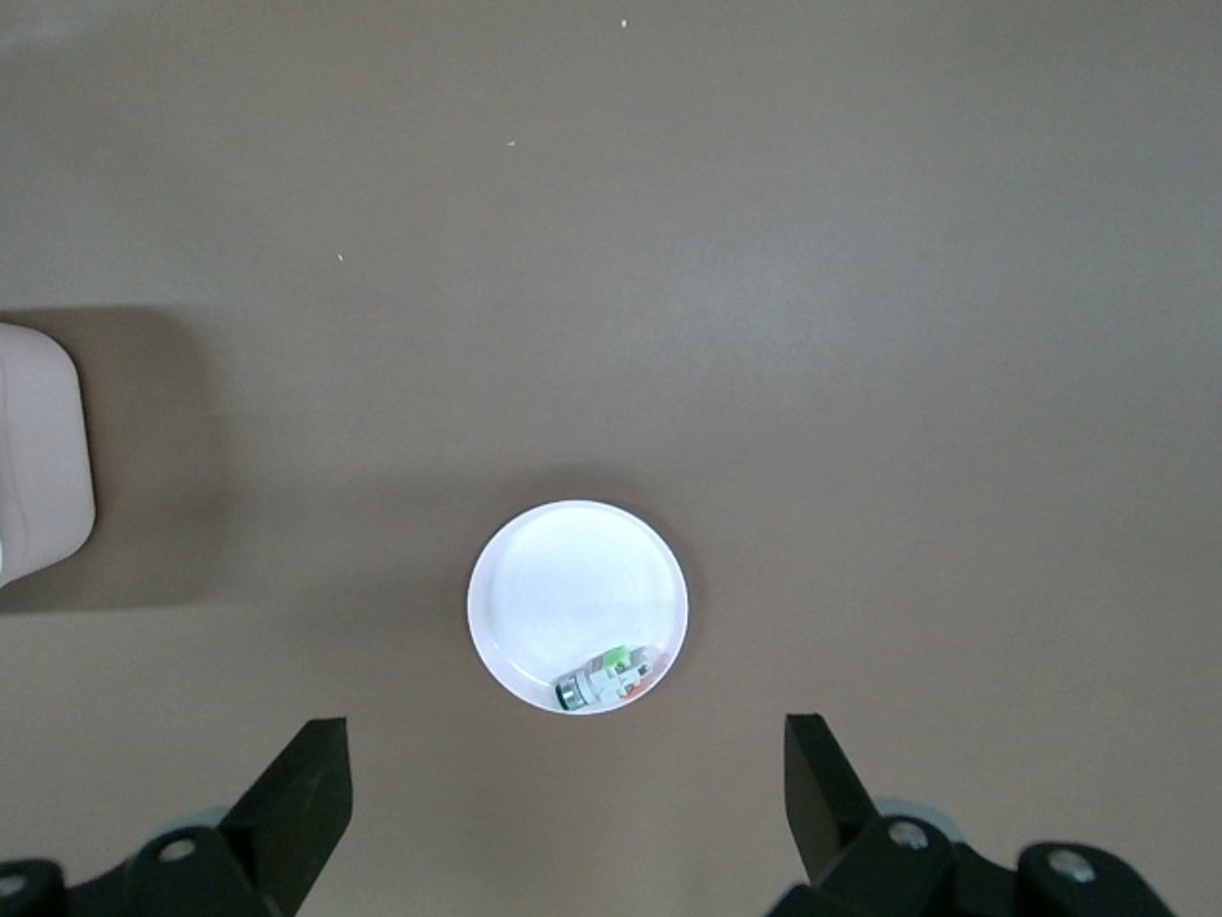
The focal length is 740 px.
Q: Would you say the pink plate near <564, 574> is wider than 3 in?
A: yep
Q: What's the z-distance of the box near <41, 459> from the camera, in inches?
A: 21.9 in
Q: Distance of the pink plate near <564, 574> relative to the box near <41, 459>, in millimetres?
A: 411 mm
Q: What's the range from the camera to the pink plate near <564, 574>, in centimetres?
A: 62.7 cm
